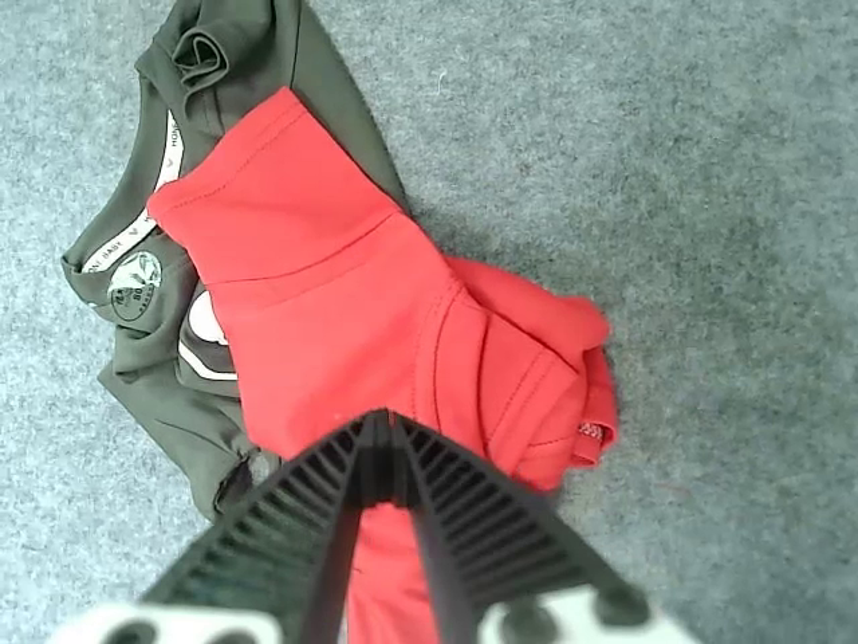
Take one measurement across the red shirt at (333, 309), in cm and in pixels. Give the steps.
Real size ≈ 23.6 cm
Endpoints: (161, 188), (562, 471)
Size in the image = √((562 - 161)² + (471 - 188)²) = 491 px
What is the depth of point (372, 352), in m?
0.24
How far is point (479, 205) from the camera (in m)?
0.30
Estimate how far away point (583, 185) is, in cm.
28.9
